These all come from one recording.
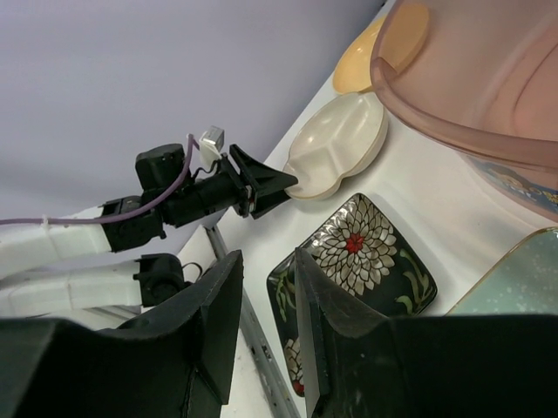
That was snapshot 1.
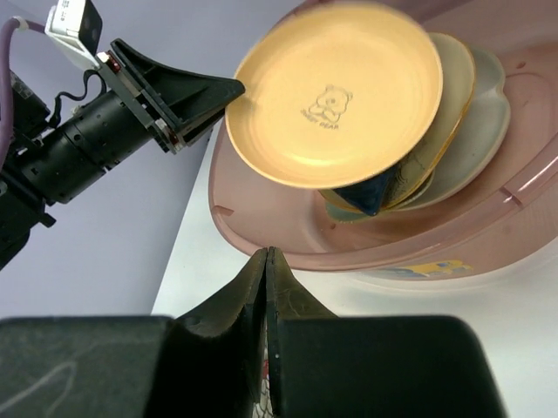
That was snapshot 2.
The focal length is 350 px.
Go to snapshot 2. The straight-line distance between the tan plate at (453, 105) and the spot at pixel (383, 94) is 59 mm.
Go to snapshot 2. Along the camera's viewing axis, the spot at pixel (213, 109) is 312 mm out.
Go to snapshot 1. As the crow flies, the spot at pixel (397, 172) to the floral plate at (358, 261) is 134 mm.
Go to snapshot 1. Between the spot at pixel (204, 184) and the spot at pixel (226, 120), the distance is 334 mm.
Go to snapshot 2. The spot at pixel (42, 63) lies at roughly 703 mm from the camera.
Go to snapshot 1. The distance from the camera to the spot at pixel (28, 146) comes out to 662 mm.
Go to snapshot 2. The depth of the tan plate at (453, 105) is 289 mm.
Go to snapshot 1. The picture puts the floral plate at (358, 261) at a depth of 421 mm.
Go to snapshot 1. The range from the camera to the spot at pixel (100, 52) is 651 mm.
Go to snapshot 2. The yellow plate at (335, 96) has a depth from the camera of 320 mm.
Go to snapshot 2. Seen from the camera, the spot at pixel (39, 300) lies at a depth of 688 mm.
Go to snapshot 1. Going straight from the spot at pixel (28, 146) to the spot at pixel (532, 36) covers 834 mm.
